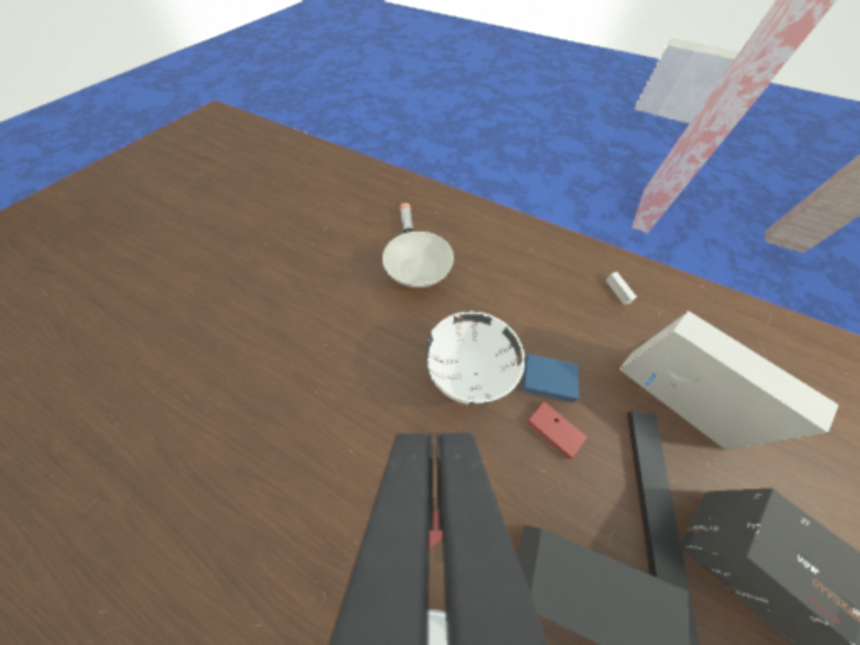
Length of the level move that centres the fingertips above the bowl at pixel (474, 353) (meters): 0.15
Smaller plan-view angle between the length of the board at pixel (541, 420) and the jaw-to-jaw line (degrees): 45
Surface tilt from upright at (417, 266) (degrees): 90
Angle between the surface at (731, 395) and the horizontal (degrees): 90
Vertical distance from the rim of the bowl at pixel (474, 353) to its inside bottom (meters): 0.05
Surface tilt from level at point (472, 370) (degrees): 0
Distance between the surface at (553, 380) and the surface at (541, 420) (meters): 0.05
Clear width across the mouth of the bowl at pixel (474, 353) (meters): 0.11
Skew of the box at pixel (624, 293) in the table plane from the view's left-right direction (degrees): 73
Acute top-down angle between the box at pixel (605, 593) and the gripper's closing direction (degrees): 21
